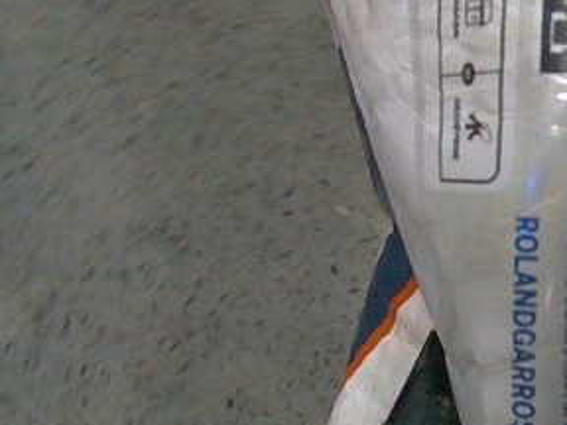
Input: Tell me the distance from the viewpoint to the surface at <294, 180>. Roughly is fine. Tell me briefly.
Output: Estimated at 248 mm.
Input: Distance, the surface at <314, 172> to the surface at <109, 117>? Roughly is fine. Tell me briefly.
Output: Around 66 mm.
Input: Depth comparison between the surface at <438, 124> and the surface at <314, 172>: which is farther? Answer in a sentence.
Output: That's the surface at <314, 172>.
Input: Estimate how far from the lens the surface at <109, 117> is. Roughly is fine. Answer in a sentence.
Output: The depth is 218 mm.
